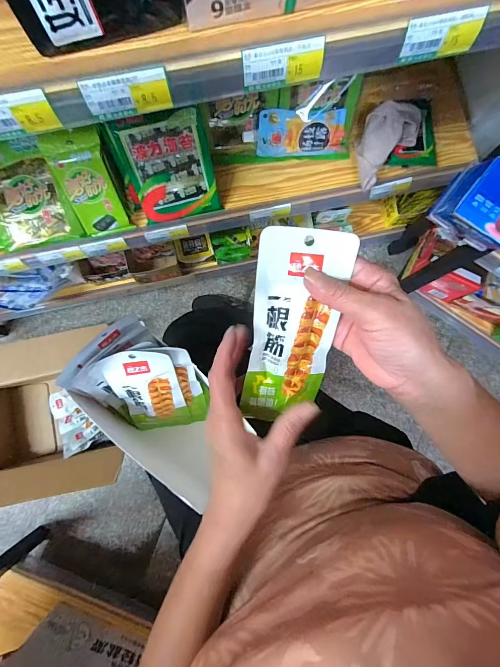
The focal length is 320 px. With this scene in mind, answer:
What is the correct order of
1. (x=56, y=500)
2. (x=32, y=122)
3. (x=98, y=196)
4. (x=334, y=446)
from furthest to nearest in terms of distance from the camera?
1. (x=56, y=500)
2. (x=98, y=196)
3. (x=334, y=446)
4. (x=32, y=122)

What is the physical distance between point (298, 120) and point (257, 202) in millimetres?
147

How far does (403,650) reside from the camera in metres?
0.172

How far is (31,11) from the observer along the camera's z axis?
25.8 cm

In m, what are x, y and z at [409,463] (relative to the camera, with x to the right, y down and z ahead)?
(0.205, 0.167, 0.415)

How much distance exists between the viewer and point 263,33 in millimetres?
308

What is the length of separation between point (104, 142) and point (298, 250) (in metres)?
0.433

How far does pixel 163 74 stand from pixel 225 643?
48.8 cm

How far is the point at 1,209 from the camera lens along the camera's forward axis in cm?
54.7

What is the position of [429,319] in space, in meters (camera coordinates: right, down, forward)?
(0.547, -0.044, 0.980)

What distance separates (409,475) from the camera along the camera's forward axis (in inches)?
15.41

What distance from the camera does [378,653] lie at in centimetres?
17.6

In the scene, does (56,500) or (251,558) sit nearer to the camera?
(251,558)

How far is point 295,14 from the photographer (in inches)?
11.93

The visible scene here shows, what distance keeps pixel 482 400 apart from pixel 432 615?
0.147 metres

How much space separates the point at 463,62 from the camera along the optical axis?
0.627 meters

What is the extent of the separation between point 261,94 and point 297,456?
553 millimetres

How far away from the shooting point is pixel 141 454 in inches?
18.06

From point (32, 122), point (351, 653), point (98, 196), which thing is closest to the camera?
point (351, 653)

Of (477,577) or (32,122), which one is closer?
(477,577)

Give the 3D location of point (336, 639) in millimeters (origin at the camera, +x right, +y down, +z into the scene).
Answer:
(51, 181, 191)

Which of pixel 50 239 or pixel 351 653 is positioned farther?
pixel 50 239

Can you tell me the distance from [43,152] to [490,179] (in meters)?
0.622
